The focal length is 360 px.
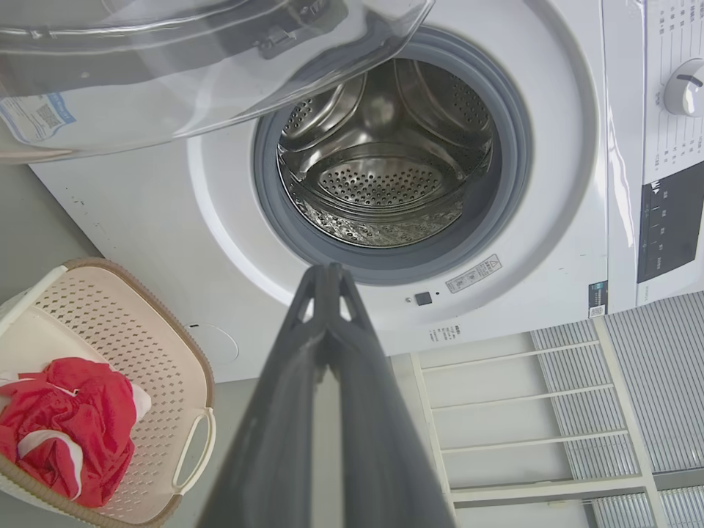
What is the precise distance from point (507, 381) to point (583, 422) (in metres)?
0.350

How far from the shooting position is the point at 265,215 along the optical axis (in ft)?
1.669

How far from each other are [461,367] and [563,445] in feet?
1.800

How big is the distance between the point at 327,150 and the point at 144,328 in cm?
54.5

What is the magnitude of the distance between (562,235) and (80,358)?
0.665 metres

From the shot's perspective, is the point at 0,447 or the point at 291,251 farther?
the point at 291,251

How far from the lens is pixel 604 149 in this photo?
16.33 inches

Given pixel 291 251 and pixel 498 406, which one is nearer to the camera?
pixel 291 251

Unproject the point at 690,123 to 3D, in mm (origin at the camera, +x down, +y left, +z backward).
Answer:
(-160, -385, -403)

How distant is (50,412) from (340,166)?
69.1cm

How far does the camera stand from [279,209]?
50.4 cm

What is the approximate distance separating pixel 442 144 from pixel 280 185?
1.414 ft

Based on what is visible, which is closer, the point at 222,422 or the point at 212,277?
the point at 212,277

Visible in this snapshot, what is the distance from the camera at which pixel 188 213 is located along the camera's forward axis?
0.492 m

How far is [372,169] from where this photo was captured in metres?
0.841

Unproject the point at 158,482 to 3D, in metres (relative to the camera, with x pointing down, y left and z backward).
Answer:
(0.286, 0.252, -0.457)

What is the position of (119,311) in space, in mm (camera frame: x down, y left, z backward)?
(66, 325, -485)

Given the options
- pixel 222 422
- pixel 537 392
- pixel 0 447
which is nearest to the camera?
pixel 0 447

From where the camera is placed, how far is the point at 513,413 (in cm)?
179.9

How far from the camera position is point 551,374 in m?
1.759

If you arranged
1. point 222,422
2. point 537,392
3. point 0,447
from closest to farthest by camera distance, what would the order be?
1. point 0,447
2. point 222,422
3. point 537,392

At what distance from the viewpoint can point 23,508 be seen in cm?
39.6

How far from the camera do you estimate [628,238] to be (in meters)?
0.480
